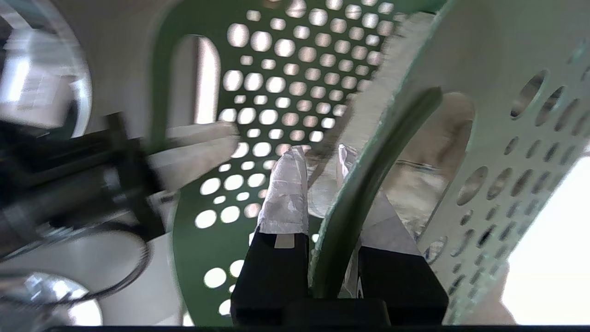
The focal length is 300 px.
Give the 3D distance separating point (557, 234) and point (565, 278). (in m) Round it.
about 0.06 meters
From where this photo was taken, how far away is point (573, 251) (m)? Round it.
about 0.39 meters
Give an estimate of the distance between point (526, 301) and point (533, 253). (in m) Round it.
about 0.08 meters
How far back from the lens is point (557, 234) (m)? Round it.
about 0.40 meters
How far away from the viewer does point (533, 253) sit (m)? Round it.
about 0.42 meters
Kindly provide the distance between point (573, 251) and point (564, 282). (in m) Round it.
about 0.05 meters
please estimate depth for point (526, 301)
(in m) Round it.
about 0.44 meters
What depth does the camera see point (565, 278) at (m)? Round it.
about 0.40 meters
